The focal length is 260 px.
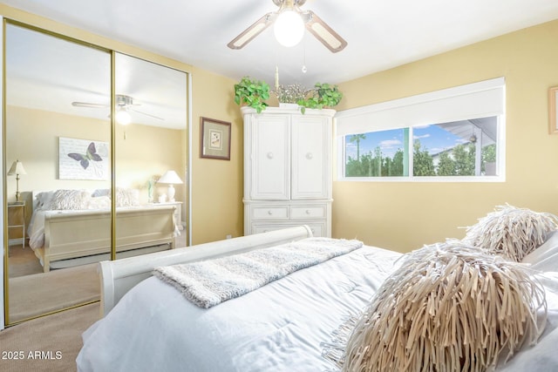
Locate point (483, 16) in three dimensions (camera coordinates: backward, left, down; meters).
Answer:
(-2.05, -1.62, -1.34)

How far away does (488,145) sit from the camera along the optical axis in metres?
2.48

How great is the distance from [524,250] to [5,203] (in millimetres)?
3214

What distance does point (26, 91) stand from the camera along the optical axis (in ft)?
6.71

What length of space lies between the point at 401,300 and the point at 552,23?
9.60ft

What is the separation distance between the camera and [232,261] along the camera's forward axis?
1334 millimetres

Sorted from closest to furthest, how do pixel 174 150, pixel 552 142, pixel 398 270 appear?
1. pixel 398 270
2. pixel 552 142
3. pixel 174 150

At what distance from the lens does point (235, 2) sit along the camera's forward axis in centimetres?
190

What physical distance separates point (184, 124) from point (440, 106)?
9.00ft

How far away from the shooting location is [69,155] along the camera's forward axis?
7.39 ft

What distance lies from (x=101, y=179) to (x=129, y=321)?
6.04 feet

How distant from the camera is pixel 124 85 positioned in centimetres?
251

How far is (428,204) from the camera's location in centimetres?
272

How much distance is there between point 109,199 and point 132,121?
793 mm

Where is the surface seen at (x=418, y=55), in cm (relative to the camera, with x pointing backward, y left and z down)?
(-267, -143, -134)

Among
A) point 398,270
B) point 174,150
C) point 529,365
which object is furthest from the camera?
point 174,150

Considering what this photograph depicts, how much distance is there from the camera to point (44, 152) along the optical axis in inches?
83.8

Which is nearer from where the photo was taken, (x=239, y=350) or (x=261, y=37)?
(x=239, y=350)

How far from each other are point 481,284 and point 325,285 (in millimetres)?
707

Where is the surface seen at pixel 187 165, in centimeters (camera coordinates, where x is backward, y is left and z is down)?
(-298, 105, -24)

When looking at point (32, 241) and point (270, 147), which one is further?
point (270, 147)

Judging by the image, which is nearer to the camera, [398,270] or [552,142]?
[398,270]

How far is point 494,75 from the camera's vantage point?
7.65 feet
